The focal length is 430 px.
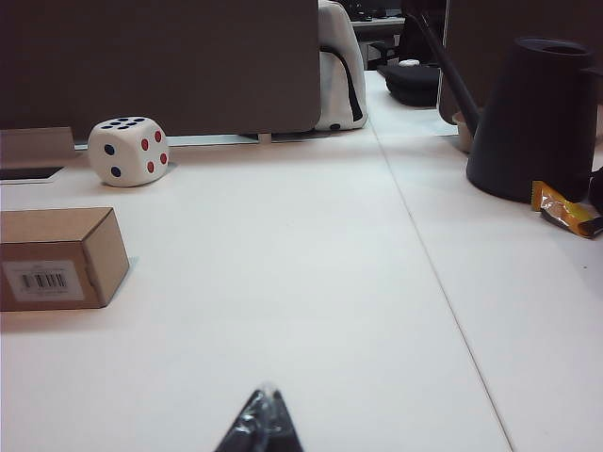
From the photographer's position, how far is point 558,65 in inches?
17.89

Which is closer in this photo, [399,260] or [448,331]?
[448,331]

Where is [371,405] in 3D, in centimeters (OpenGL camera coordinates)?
(4.1, -11.4, -27.1)

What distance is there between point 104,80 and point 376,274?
0.57 meters

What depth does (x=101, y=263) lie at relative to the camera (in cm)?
36.5

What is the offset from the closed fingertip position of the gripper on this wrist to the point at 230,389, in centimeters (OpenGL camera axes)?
(-4.2, -7.3, -19.1)

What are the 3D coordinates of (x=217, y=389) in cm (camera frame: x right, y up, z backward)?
(-6.0, -11.0, -28.7)

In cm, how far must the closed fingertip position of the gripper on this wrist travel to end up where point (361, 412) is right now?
19.4

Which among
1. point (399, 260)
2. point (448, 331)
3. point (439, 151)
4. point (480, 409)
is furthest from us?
point (439, 151)

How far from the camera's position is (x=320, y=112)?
72.9cm

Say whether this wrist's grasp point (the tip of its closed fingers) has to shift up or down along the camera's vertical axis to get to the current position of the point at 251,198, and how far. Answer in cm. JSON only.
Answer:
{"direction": "up", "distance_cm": 7.2}

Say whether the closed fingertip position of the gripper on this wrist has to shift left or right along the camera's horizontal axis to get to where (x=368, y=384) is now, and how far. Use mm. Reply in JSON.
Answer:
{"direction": "right", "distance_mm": 50}

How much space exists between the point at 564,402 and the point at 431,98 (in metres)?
0.77

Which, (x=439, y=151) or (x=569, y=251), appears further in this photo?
(x=439, y=151)

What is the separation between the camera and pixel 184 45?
67.4 cm

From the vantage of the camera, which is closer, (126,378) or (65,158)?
(126,378)

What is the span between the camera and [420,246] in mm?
435

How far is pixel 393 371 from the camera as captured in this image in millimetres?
294

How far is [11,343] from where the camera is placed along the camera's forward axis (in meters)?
0.34

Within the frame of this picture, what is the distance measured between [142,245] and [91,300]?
0.11m

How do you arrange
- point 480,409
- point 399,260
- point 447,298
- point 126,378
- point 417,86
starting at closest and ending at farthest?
point 480,409
point 126,378
point 447,298
point 399,260
point 417,86

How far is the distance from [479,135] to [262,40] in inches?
14.09

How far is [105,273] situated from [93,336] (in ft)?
0.19

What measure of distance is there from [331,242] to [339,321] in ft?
0.40

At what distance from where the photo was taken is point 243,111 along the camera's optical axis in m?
0.73

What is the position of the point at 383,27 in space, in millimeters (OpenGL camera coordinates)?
(600, 1537, -3358)

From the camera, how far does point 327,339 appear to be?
324mm
